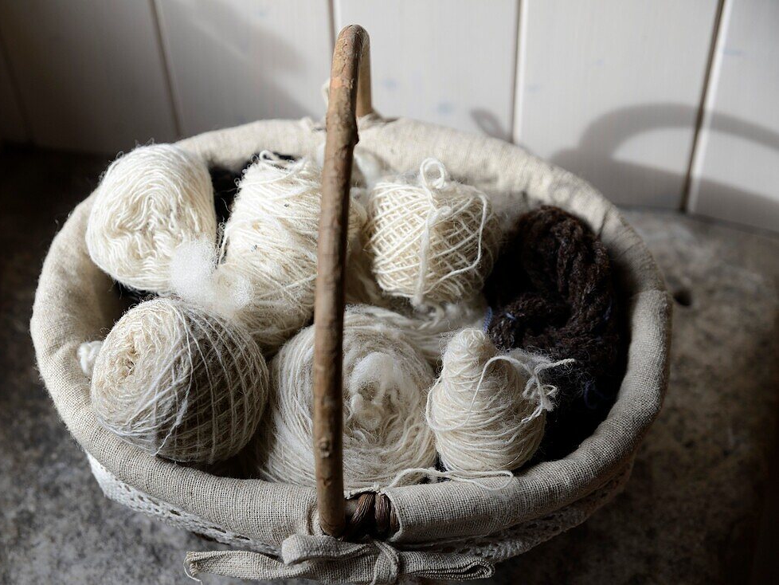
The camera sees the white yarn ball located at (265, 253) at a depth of 0.915 m.
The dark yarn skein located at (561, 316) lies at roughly 0.921 m from the camera.
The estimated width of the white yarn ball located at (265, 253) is 0.085 m.
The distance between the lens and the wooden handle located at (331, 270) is 0.724 m.
